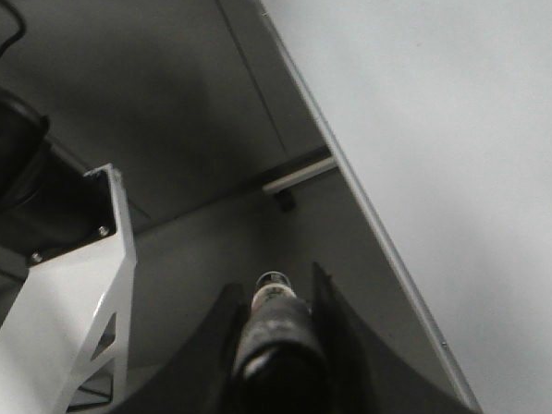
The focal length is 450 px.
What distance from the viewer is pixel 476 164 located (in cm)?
30.7

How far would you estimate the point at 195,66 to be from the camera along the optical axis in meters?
0.793

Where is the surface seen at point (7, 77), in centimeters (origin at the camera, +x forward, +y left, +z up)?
(71.7, 42.2, 20.5)

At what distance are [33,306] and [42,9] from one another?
1.496 feet

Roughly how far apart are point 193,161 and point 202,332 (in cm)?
98.5

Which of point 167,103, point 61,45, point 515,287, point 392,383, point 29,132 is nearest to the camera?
point 392,383

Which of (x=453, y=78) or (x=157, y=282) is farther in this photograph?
(x=157, y=282)

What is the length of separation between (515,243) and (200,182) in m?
0.925

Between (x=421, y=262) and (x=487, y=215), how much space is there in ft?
0.231

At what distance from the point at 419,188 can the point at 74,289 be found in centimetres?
29.8

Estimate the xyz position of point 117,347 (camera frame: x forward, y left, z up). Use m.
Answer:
(0.418, 0.143, -0.127)

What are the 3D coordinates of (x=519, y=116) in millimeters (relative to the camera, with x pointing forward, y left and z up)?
(281, -152, 56)

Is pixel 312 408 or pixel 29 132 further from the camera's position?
pixel 29 132

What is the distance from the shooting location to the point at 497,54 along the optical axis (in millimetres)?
293

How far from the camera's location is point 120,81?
0.780 meters

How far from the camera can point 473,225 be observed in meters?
0.302

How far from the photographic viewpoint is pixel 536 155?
0.269 m

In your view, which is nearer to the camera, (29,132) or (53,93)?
(29,132)

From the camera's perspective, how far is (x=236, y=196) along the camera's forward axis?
123.0 centimetres

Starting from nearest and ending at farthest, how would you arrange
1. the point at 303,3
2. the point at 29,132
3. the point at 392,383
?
the point at 392,383, the point at 29,132, the point at 303,3

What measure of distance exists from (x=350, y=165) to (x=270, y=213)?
75.4 cm

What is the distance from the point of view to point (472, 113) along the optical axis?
1.030 feet

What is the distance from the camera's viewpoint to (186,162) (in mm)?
1044
